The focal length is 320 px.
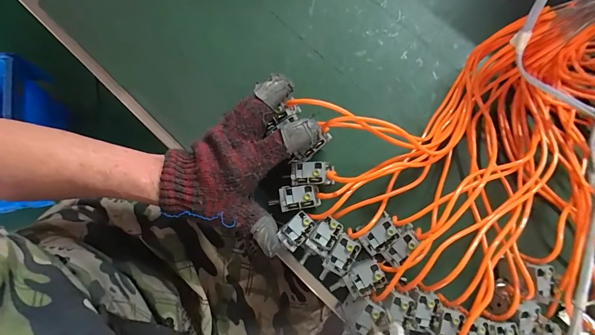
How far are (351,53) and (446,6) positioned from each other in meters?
0.149

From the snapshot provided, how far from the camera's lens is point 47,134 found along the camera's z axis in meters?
0.315

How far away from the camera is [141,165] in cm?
32.5

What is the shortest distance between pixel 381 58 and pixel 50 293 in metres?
0.410

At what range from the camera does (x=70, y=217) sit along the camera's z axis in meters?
0.421

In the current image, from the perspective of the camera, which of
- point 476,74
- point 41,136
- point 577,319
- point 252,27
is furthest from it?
point 252,27

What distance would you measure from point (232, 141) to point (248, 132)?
0.019m

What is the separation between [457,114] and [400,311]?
0.764 feet

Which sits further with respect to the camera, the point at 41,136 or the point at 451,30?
the point at 451,30

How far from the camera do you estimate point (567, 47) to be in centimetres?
32.5

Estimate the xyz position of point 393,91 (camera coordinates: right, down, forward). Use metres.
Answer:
(0.120, -0.094, 0.394)

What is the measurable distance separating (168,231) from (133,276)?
62 mm

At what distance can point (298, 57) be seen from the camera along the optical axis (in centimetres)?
40.5

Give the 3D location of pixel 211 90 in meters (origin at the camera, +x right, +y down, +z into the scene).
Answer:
(-0.153, -0.136, 0.560)

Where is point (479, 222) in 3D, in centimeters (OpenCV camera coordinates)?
(17.9, 5.4, 31.1)

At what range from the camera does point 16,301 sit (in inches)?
9.03

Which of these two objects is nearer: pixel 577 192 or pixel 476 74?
pixel 577 192

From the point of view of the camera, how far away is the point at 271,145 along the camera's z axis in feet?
1.014

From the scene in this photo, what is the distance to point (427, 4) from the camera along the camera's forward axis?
0.421m

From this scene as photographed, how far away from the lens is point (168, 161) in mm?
322

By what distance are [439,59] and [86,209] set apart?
1.655 feet

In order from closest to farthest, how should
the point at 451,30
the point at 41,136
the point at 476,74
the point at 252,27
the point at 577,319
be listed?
the point at 577,319 < the point at 41,136 < the point at 476,74 < the point at 451,30 < the point at 252,27

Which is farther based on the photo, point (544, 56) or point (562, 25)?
point (544, 56)
